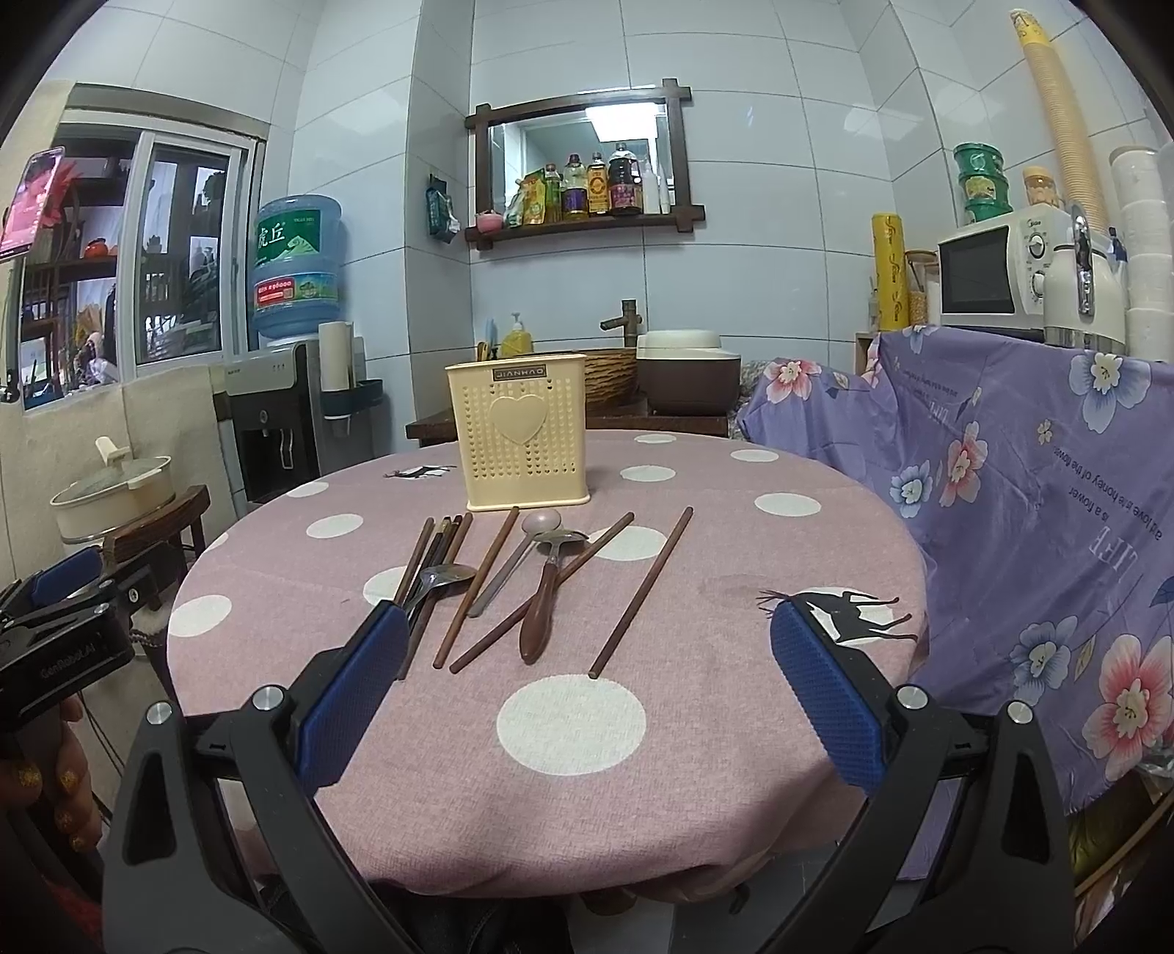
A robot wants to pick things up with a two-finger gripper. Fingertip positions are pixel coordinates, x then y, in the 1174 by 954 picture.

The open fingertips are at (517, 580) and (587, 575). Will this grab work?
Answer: Yes

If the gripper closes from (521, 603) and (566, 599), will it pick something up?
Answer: Yes

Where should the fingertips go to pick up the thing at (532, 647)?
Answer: [[527, 589], [572, 586]]

